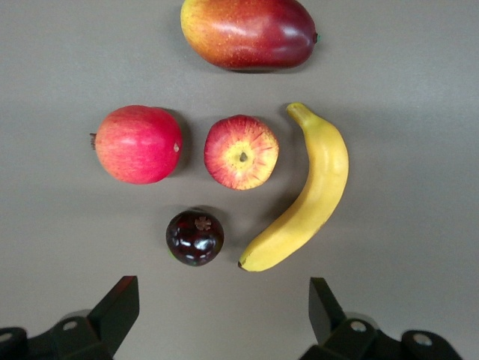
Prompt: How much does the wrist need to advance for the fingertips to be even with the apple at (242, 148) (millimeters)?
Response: 101 millimeters more.

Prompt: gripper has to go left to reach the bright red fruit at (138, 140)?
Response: yes

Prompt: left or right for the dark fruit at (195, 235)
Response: Pretty sure it's left.

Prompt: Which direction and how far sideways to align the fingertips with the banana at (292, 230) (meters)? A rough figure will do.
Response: 0.06 meters to the right, approximately.

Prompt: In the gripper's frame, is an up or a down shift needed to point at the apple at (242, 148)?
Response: The gripper should go up.

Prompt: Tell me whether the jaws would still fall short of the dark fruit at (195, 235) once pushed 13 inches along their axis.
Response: no

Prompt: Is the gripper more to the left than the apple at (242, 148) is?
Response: yes

